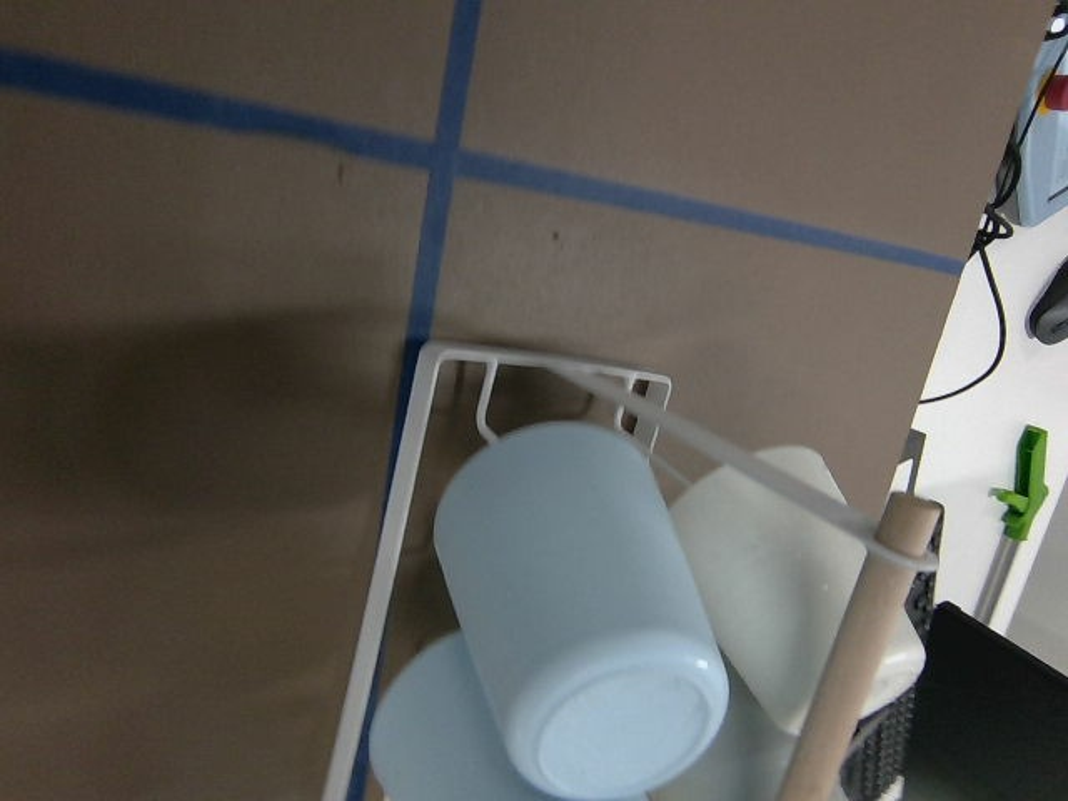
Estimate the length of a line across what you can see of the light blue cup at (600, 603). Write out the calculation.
True size ≈ 6.2 cm
Opposite edges: (471, 652), (688, 571)
Apparent size = sqrt((688 - 471)^2 + (652 - 571)^2) = 232 px
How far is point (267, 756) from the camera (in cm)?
32.4
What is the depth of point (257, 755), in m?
0.321
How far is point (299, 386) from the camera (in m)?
0.278
